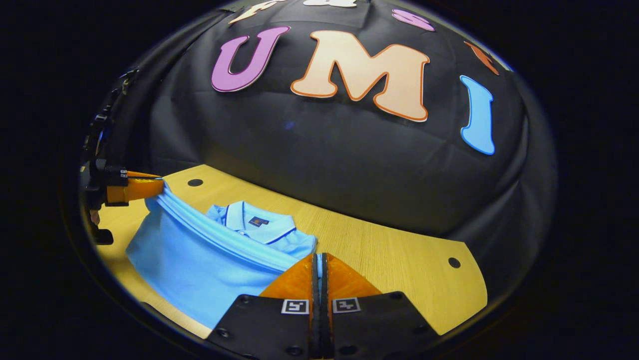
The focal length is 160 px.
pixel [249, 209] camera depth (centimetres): 38.7
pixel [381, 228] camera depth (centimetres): 42.0
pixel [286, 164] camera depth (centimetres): 44.7
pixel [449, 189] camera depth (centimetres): 35.7
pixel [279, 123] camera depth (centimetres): 39.7
